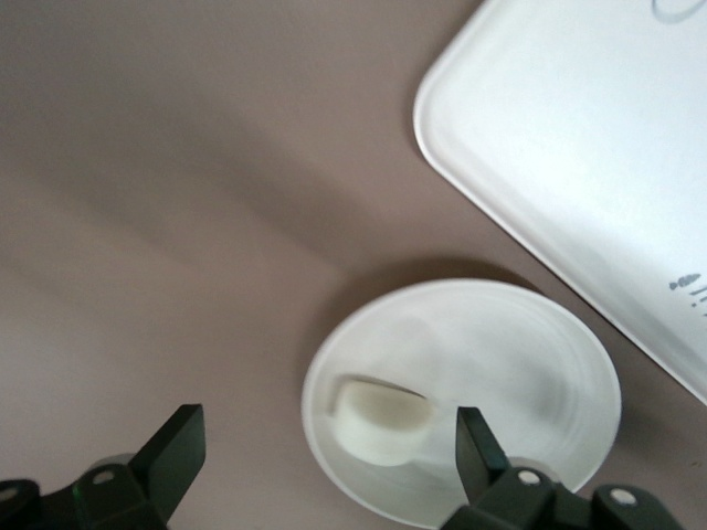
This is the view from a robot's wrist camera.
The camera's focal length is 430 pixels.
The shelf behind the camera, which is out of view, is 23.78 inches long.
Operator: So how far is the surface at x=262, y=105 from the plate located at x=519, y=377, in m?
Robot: I'd say 0.233 meters.
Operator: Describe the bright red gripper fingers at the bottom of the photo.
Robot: The gripper fingers at the bottom are black, not bright red.
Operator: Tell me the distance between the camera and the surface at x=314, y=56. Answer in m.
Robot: Roughly 0.226 meters.
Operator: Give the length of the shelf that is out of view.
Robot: 23.78 inches
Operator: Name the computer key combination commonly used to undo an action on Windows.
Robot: Ctrl + Z
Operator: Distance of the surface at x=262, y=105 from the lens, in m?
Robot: 0.237 meters, roughly.
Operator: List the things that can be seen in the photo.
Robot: A round white dish, a small pale object, a white tray with rounded corners, a brownish surface and black gripper fingers are visible.
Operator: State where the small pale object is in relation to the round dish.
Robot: The small pale object is on the round dish.
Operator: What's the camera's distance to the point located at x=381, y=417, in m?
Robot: Looks like 0.302 meters.
